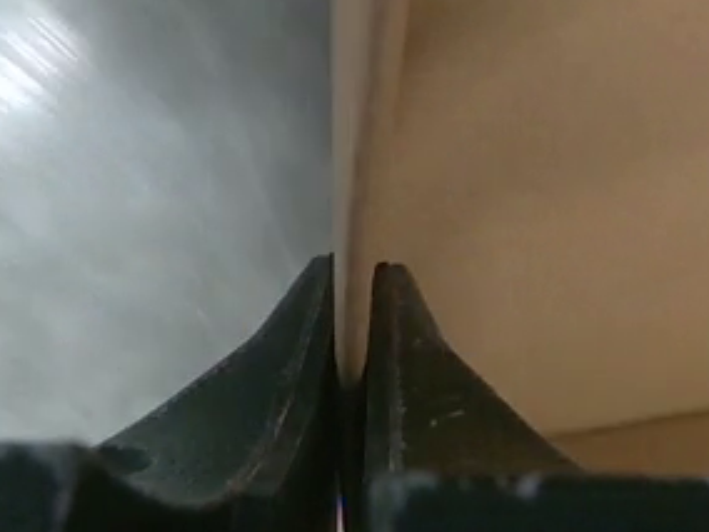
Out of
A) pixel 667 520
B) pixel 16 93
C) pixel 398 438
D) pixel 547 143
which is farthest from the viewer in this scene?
pixel 547 143

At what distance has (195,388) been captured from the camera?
9.6 cm

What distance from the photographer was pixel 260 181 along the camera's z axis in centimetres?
16.5

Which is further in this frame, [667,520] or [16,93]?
[16,93]

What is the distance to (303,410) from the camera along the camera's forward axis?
90mm

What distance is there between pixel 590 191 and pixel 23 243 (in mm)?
99

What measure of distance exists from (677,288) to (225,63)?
106 millimetres

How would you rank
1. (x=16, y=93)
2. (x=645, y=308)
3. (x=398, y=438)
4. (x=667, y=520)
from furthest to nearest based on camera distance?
(x=645, y=308)
(x=16, y=93)
(x=398, y=438)
(x=667, y=520)

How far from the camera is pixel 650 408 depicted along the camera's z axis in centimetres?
21.8

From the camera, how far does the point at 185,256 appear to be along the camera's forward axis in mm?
173

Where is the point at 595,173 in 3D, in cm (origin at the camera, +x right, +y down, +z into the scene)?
(4.4, -1.7, 17.4)

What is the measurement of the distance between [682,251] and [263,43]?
97 mm

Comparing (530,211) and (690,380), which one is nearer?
(530,211)

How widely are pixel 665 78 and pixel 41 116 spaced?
0.330 feet

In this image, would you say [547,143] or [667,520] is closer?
[667,520]

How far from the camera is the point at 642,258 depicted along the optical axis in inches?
7.54

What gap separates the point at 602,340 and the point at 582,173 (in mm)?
47

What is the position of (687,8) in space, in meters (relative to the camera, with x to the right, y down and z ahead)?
(0.053, -0.041, 0.150)

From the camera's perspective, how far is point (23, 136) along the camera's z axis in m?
0.151

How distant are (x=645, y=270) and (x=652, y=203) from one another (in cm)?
1.8

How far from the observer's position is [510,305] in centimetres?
19.3

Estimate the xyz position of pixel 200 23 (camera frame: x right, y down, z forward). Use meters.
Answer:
(-0.023, -0.036, 0.143)

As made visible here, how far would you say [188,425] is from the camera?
86 millimetres
